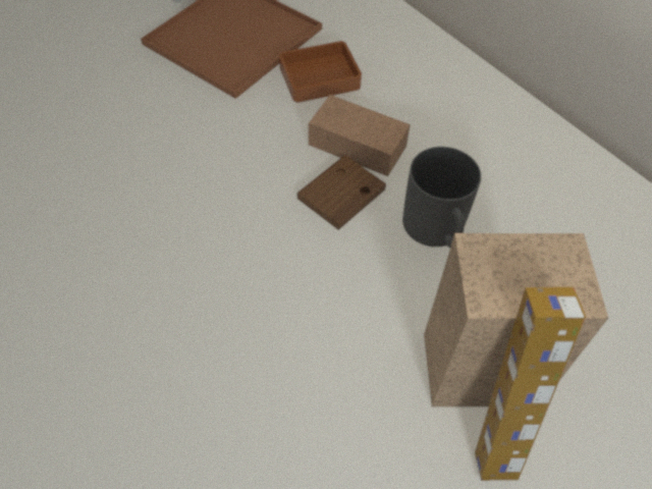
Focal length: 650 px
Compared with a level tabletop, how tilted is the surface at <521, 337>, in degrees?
90
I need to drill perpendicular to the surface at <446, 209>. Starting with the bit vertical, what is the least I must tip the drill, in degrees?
89
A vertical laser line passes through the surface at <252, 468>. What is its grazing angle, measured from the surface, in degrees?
90
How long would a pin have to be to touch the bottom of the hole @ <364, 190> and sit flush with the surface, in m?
0.013
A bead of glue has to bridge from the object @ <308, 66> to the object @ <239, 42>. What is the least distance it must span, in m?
0.006
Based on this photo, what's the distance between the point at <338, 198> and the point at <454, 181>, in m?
0.158
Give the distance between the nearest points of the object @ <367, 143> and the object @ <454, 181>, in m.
0.055
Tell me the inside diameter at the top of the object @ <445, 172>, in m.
0.085
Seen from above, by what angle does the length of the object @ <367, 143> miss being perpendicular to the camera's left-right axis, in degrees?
64
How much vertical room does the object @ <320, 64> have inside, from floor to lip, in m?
0.022
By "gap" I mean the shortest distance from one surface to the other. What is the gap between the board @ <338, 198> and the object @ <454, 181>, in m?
0.041
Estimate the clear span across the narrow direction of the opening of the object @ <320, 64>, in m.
0.083
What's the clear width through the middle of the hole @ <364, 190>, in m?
0.015
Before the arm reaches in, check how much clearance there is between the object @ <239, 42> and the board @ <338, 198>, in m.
0.210
